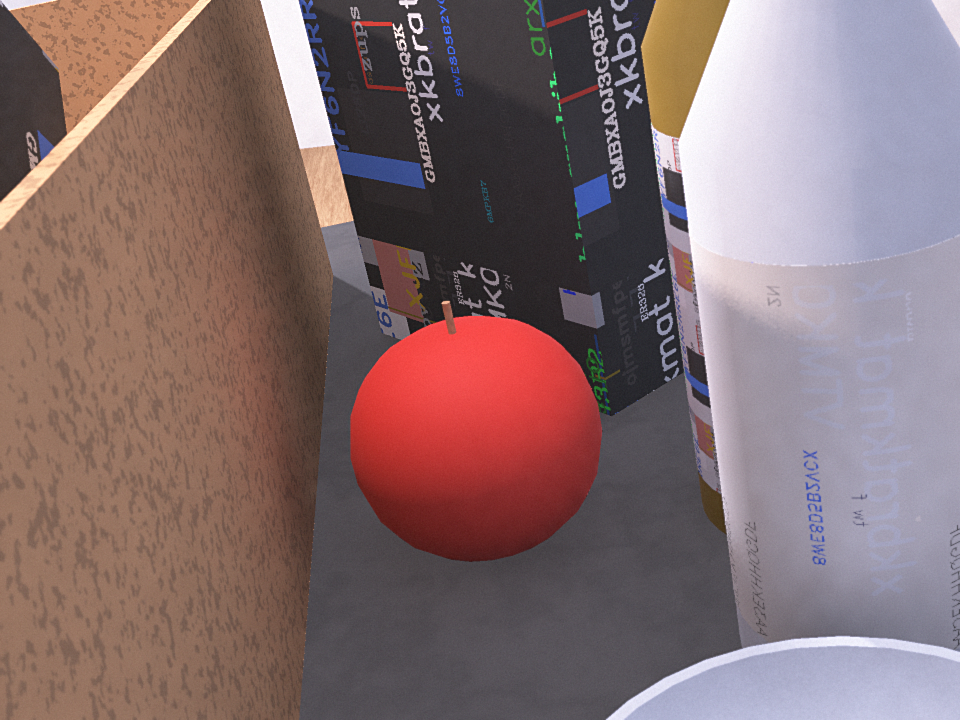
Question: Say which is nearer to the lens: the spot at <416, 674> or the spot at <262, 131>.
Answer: spot at <416, 674>

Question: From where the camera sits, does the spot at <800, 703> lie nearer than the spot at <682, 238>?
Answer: Yes.

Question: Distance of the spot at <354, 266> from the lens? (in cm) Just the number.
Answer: 65.7

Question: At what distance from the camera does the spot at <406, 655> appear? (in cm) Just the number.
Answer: 34.2

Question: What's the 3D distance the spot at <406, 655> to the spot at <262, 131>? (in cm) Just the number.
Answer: 25.0

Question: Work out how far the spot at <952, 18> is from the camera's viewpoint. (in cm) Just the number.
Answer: 347.5

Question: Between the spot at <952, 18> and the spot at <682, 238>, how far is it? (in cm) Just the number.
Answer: 355.7

